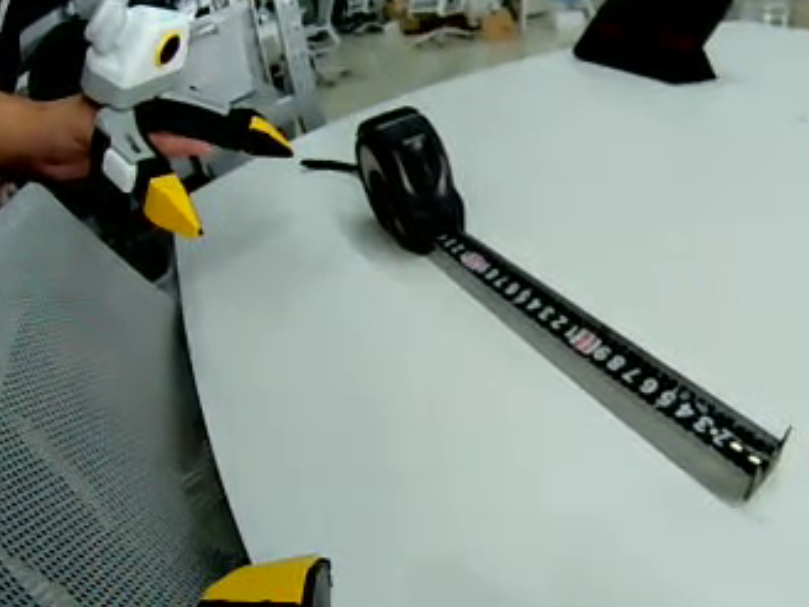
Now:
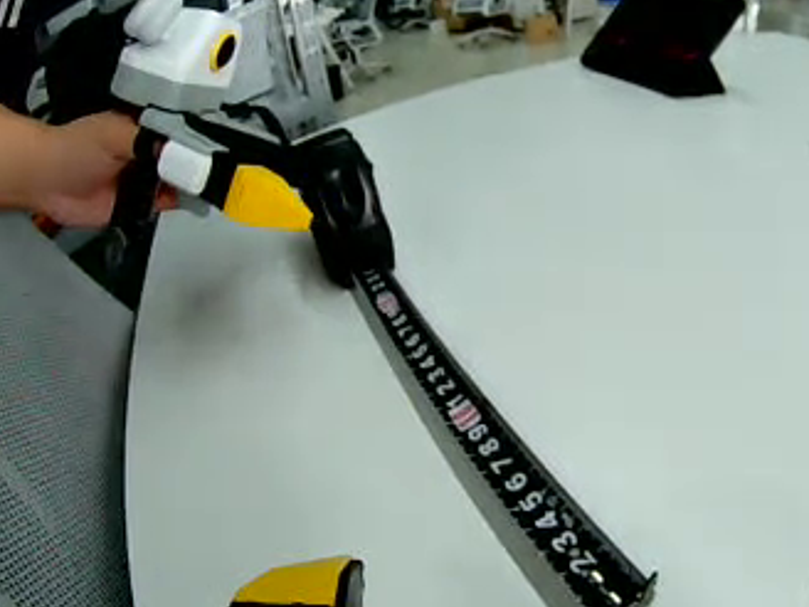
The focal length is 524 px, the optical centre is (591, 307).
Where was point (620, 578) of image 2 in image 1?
[757, 445]
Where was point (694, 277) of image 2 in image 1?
[737, 229]
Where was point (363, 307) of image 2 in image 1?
[448, 268]
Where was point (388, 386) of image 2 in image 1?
[496, 331]
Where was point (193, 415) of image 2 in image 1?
[285, 383]
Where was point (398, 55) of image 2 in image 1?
[355, 59]
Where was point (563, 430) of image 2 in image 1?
[667, 349]
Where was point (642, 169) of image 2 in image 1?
[665, 144]
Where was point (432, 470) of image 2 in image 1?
[562, 393]
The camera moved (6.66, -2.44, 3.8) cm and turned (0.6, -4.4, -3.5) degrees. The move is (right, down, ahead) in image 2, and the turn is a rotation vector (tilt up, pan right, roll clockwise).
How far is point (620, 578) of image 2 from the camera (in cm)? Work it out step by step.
Match in image 1: (757, 445)
Lens distortion: too large to triangulate
Estimated depth: about 14.8 cm
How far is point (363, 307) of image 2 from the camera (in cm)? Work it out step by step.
Match in image 1: (448, 268)
Lens distortion: too large to triangulate
Estimated depth: about 28.0 cm
